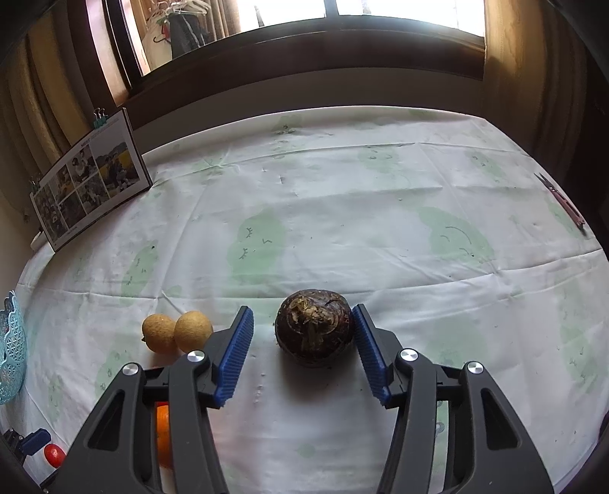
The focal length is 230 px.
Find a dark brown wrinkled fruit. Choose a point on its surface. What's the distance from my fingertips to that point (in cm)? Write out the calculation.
Where the fingertips would meet: at (304, 315), depth ≈ 12.9 cm
Dark brown wrinkled fruit: at (314, 333), depth ≈ 10.0 cm
Forward = object depth − fingertip depth = 10.0 − 12.9 = -2.9 cm
Right of the fingertips ≈ 0.4 cm
Down from the fingertips ≈ 0.0 cm
Total distance = √(forward² + right² + down²) = √((-2.9)² + 0.4² + 0.0²) = 2.9 cm
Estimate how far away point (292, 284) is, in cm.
14.8
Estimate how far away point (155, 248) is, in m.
0.198
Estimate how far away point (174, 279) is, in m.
0.168
